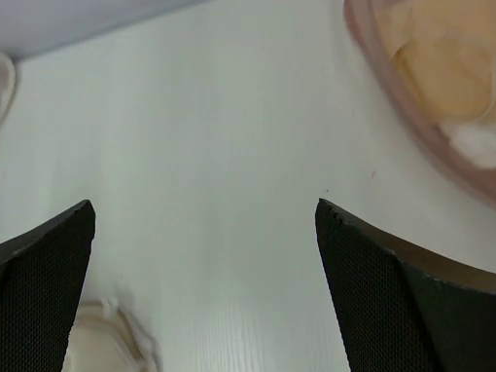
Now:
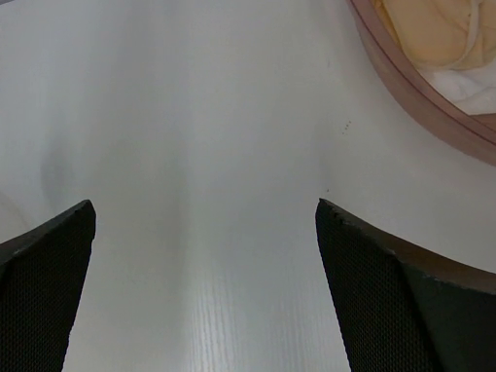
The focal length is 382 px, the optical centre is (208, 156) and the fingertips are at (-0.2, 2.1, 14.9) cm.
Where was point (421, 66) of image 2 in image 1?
[446, 120]
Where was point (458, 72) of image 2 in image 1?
[483, 126]
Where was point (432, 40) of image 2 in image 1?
[455, 95]
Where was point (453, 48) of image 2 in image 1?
[477, 103]
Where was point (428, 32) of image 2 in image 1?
[451, 87]
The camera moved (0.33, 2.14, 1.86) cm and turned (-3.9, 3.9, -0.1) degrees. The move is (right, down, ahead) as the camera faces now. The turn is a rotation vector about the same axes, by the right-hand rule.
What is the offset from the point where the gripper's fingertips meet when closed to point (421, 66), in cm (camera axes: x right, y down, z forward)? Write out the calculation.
Same point in image 1: (446, 120)
Lens distortion: small
With the camera's turn undone = (446, 120) rotated by (3.9, -3.9, 0.1) degrees = (413, 96)
Parallax in y = 96 - 66 = 30 px
Pixels from centre = 96 - 156 = -60 px
Depth = (focal length × move down - pixels from centre × move ahead) / parallax = (382 × 2.14 - (-60) × 1.86) / 30 = (817.48 - (-111.6)) / 30 = 929.08 / 30 = 31.0 cm
Right of the camera ≈ 17.5 cm
Down from the camera ≈ -7.4 cm
From the fingertips = (right, down, depth) - fingertips = (17.5, -7.4, 31.0) - (-0.2, 2.1, 14.9) = (17.7, -9.5, 16.1) cm
Between the fingers? no
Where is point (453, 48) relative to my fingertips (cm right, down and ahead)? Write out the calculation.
Same point in image 1: (477, 103)
Lens distortion: small
With the camera's turn undone = (477, 103) rotated by (3.9, -3.9, 0.1) degrees = (443, 80)
Parallax in y = 80 - 48 = 32 px
Pixels from centre = 80 - 156 = -76 px
Depth = (focal length × move down - pixels from centre × move ahead) / parallax = (382 × 2.14 - (-76) × 1.86) / 32 = (817.48 - (-141.36)) / 32 = 958.84 / 32 = 30.0 cm
Right of the camera ≈ 19.6 cm
Down from the camera ≈ -8.6 cm
From the fingertips = (right, down, depth) - fingertips = (19.6, -8.6, 30.0) - (-0.2, 2.1, 14.9) = (19.8, -10.7, 15.1) cm
Between the fingers? no
